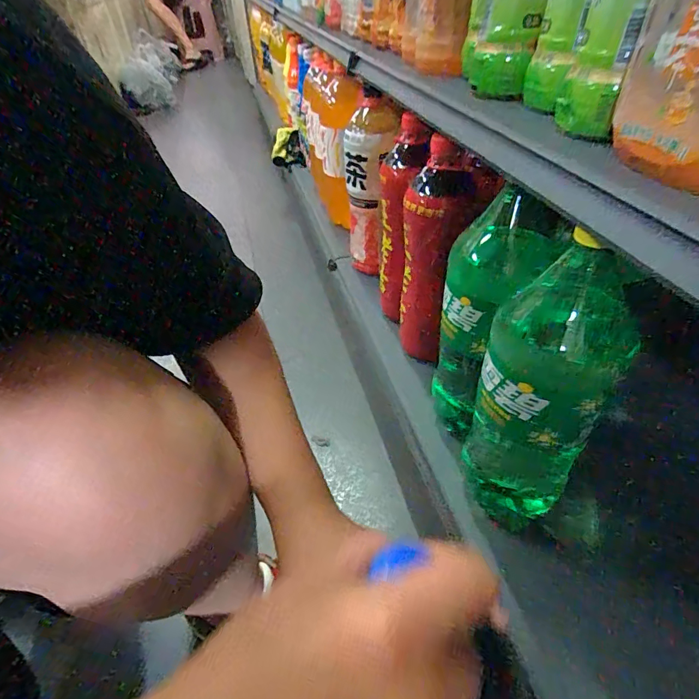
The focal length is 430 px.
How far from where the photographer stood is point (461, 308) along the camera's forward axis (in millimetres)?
419

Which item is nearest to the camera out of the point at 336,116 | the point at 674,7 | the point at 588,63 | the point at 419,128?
the point at 674,7

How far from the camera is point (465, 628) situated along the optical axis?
0.130 meters

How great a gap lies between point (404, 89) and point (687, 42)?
343 mm

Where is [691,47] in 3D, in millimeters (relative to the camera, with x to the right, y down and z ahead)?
(170, -151, 213)

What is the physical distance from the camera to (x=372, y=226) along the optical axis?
76.3 centimetres

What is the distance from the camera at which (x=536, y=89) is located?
347 mm

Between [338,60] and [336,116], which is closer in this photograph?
[338,60]

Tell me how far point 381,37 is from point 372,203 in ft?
0.786

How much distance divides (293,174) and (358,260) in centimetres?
67.1

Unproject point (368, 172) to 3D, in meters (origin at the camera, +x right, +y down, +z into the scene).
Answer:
(0.031, -0.290, 0.699)

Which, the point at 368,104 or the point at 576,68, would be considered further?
the point at 368,104

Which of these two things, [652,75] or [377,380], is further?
[377,380]

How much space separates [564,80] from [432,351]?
0.375 metres

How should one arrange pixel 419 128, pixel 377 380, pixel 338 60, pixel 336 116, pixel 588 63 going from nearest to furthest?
pixel 588 63
pixel 419 128
pixel 377 380
pixel 338 60
pixel 336 116

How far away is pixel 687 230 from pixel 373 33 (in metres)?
0.654

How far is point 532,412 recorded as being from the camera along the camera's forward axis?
1.094ft

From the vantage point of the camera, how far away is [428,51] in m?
0.480

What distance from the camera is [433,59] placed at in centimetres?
48.4

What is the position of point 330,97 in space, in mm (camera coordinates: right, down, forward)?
(-40, -525, 887)

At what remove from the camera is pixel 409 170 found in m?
0.571

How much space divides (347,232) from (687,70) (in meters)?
0.802

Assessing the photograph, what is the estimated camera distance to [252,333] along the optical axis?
1.217 feet
